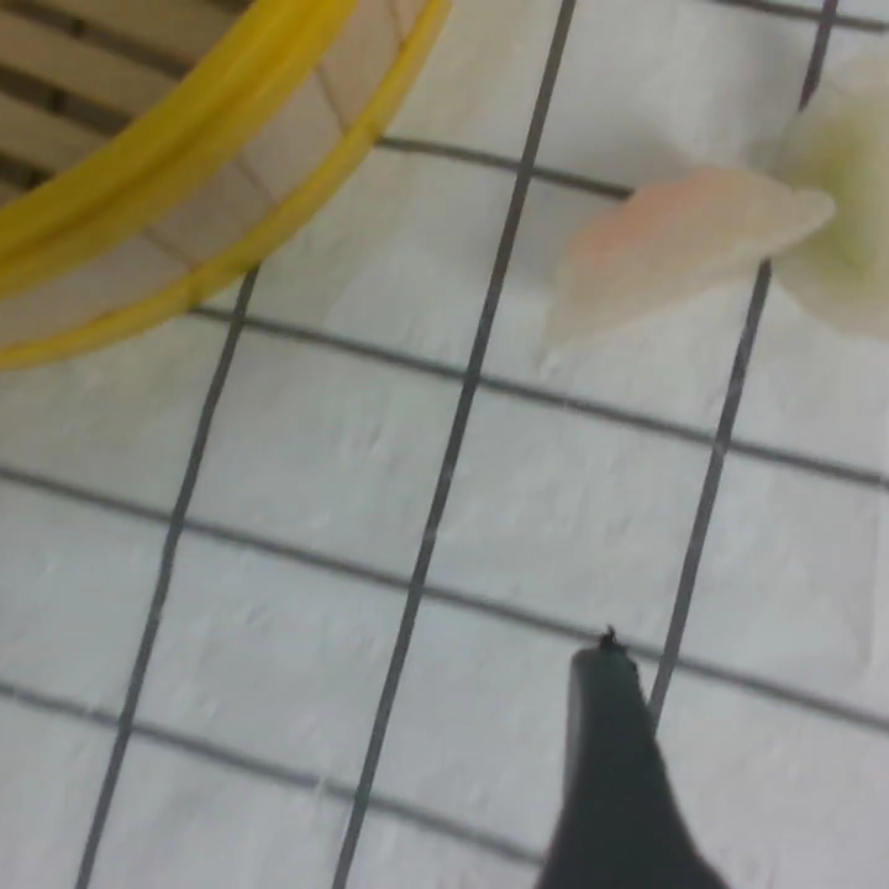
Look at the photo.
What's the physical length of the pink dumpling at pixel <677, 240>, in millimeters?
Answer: About 46 mm.
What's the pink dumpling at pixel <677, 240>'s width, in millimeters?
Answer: About 22 mm.
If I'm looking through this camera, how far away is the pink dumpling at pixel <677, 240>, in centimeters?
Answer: About 19.7 cm.
